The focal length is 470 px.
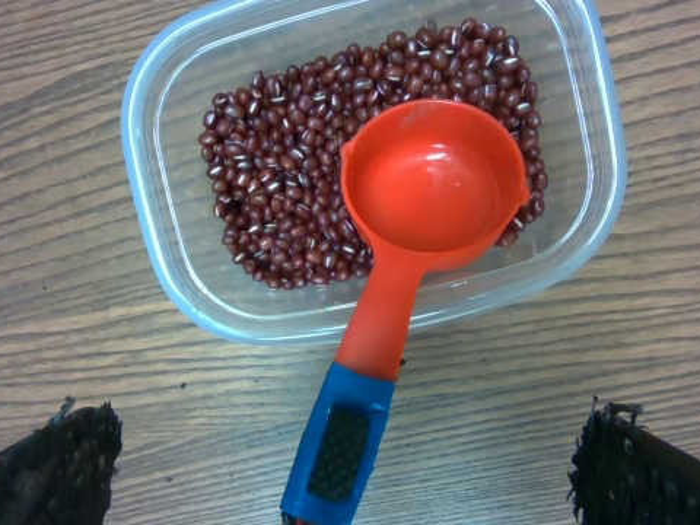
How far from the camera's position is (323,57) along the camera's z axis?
18.5cm

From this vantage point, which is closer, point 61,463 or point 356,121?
point 61,463

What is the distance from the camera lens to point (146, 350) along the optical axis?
242 mm

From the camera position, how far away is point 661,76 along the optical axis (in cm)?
20.9

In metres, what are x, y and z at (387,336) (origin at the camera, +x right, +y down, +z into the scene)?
(0.012, 0.023, 0.149)

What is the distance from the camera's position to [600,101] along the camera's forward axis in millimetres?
145

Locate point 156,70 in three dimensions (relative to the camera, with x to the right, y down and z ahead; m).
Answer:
(-0.064, -0.063, 0.155)

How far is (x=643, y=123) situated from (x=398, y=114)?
0.391ft

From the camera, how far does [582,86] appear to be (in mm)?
149

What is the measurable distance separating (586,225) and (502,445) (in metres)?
0.129

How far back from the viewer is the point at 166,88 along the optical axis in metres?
0.161

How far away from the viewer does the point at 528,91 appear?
0.178 meters

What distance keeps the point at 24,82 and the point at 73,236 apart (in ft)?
0.265

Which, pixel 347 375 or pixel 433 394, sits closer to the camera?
pixel 347 375

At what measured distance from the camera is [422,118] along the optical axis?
180 millimetres

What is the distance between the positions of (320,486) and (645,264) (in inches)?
6.95

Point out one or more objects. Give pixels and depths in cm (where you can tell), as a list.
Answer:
- red scoop (433,172): 18.5 cm
- clear tub (168,285)

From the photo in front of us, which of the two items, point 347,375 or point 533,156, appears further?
point 533,156
